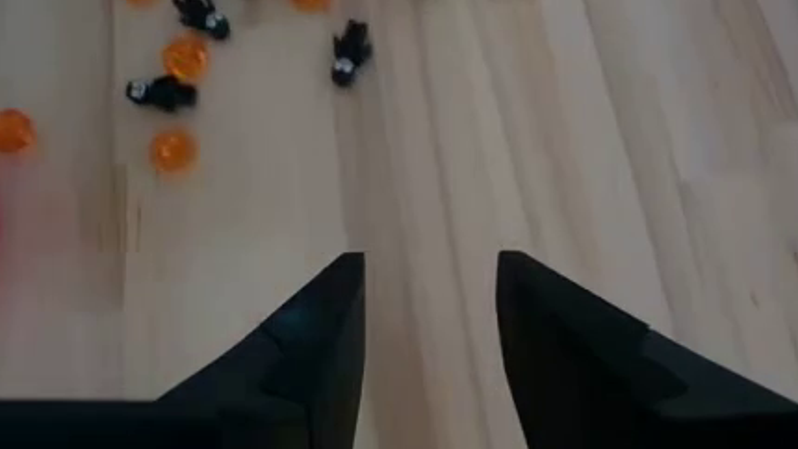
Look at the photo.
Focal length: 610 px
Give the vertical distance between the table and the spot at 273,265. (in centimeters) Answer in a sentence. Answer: Its height is 0.0 cm.
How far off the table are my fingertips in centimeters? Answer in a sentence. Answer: The drop is 18.4 cm.
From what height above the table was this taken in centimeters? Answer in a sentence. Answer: It's 29.5 cm up.
